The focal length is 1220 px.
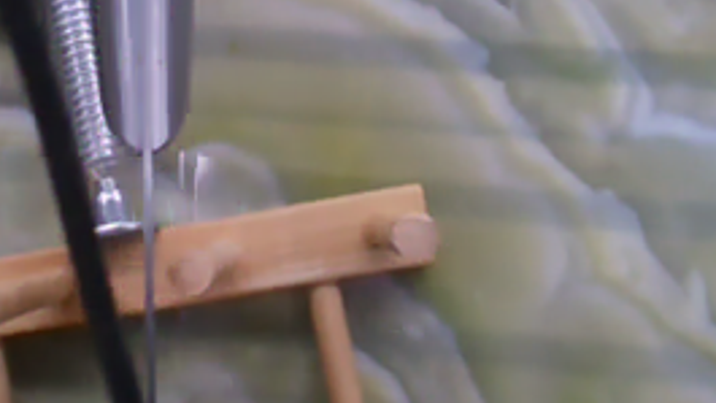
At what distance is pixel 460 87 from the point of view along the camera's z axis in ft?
1.124

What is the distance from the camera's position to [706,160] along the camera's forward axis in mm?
343

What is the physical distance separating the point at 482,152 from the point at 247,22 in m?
0.074

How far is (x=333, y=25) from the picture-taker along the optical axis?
0.342 metres

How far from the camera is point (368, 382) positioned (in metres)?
0.340

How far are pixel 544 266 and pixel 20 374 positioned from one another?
148 mm

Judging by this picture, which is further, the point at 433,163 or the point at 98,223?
the point at 433,163

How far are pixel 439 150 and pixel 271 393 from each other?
3.20 inches

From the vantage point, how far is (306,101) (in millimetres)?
342

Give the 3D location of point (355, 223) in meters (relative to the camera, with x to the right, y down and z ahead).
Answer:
(-0.001, 0.006, 0.326)

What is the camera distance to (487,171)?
34.2 centimetres

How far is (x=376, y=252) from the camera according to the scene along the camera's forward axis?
1.062 ft

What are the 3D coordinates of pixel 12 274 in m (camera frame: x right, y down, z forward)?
(-0.093, 0.020, 0.322)

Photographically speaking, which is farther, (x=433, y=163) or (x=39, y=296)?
(x=433, y=163)

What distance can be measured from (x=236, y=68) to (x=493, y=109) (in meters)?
0.071

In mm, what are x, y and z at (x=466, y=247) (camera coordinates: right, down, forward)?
(29, 12, 342)

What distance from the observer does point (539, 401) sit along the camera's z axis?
0.341 metres

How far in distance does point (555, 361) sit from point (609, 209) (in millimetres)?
43

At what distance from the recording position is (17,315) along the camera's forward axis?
32.0 centimetres

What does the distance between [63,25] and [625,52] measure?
15.3 centimetres
